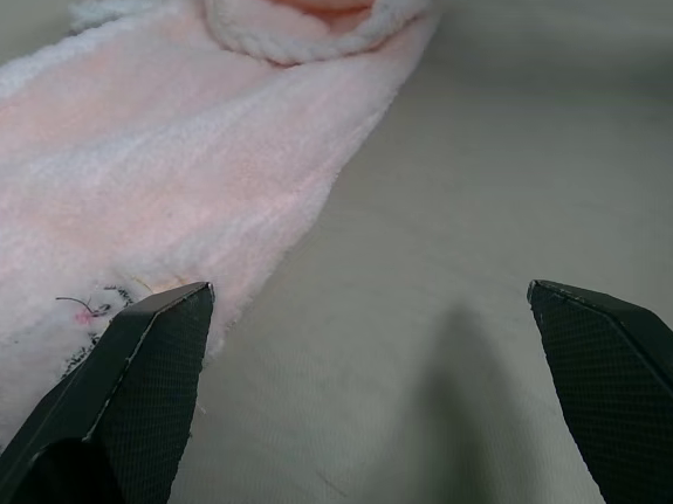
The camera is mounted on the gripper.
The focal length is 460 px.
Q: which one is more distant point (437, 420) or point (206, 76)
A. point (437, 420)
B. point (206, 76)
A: B
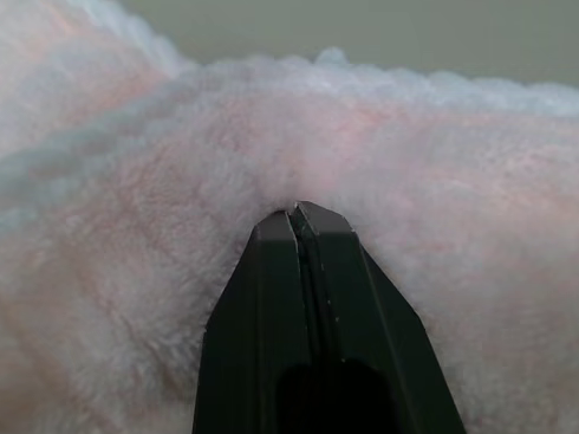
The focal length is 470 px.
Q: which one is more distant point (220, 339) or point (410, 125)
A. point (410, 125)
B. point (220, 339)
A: A
